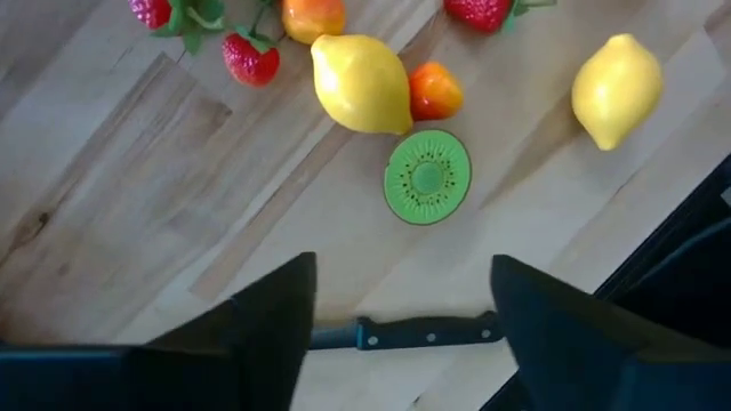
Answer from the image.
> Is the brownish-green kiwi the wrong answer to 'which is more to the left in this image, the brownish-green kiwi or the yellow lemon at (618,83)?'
no
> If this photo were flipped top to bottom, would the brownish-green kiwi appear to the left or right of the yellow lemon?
left
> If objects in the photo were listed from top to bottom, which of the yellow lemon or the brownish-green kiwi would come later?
the brownish-green kiwi
